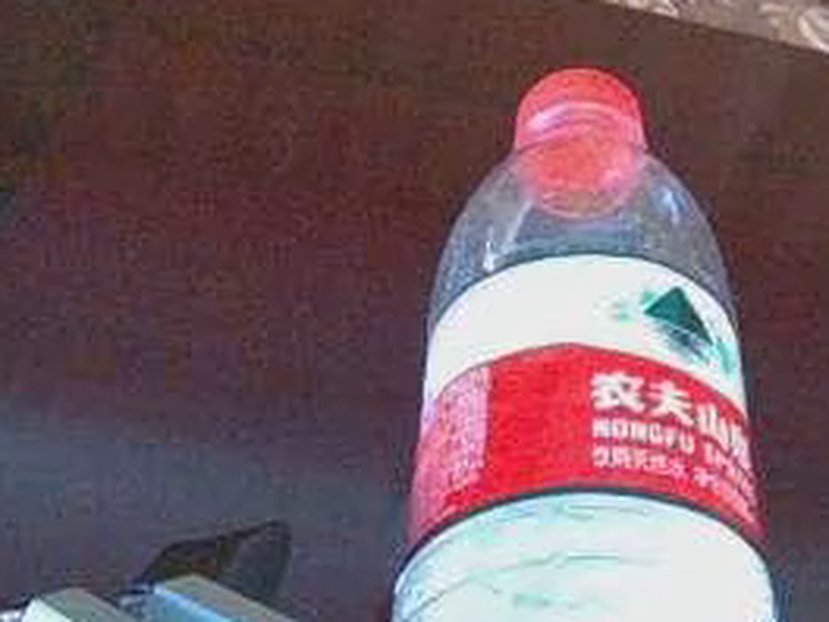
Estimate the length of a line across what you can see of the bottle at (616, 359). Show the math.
Real span ≈ 5.9 cm
Edge pixels: (428, 359), (739, 359)
Span in pixels = 739 - 428 = 311 px
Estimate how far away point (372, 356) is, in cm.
28.8
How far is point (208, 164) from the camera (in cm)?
32.6
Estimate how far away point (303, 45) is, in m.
0.373
